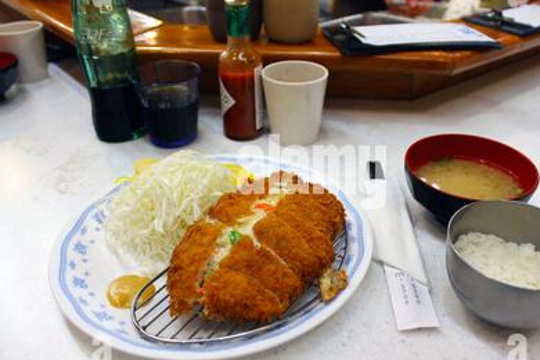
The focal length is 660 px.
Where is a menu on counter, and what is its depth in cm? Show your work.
Pixel: (421, 35)
Endpoints: (353, 32), (495, 40)
Span in the image = sqrt((495 - 353)^2 + (40 - 32)^2) = 142 px
Physical span: about 17.1 cm
Depth = focal length * physical span / span in the image = 660 * 17.1 / 142 = 79.5 cm
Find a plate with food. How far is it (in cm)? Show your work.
Pixel: (211, 256)
Endpoints: (50, 279), (369, 237)
Span in the image = sqrt((369 - 50)^2 + (279 - 237)^2) = 322 px
Physical span: about 24.8 cm
Depth = focal length * physical span / span in the image = 660 * 24.8 / 322 = 50.8 cm
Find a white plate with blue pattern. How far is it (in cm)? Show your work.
Pixel: (117, 327)
Endpoints: (53, 291), (369, 263)
Span in the image = sqrt((369 - 53)^2 + (291 - 263)^2) = 317 px
Physical span: about 24.2 cm
Depth = focal length * physical span / span in the image = 660 * 24.2 / 317 = 50.4 cm
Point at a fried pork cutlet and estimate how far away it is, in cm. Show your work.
Pixel: (259, 251)
Endpoints: (171, 299), (342, 207)
Span in the image = sqrt((342 - 171)^2 + (299 - 207)^2) = 194 px
Physical span: about 14.7 cm
Depth = focal length * physical span / span in the image = 660 * 14.7 / 194 = 50.0 cm
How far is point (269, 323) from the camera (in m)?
0.47
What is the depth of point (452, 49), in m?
0.77
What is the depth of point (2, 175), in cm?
66.9
